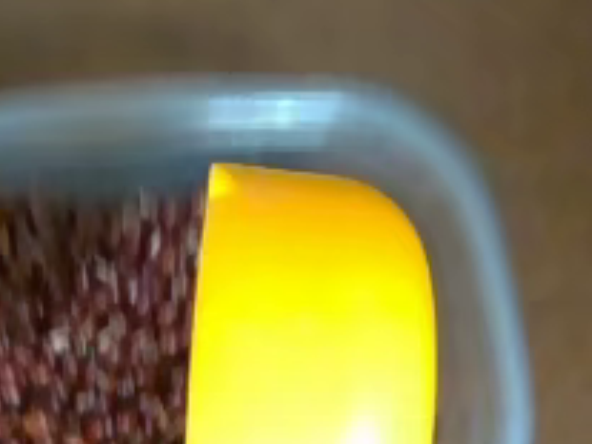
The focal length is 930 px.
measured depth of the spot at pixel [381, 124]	22.6 cm.
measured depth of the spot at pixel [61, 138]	21.2 cm.
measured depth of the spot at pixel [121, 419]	22.1 cm.
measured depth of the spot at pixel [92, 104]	21.2 cm.
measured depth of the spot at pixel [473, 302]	22.4 cm.
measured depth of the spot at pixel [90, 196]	23.3 cm.
